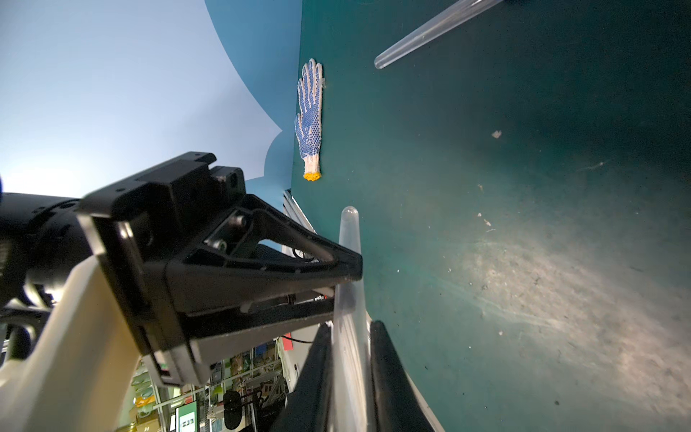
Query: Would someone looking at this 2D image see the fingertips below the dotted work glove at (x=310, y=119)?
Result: yes
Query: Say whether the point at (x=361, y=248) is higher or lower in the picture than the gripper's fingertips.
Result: higher
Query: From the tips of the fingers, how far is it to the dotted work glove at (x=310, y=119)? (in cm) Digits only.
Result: 42.5
